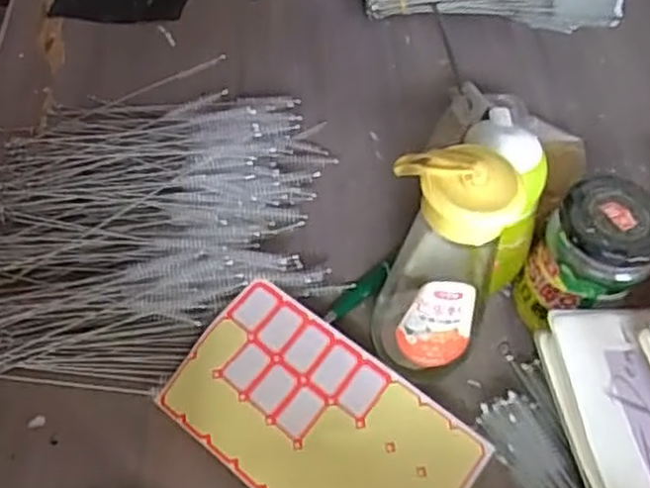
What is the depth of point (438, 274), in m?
0.42
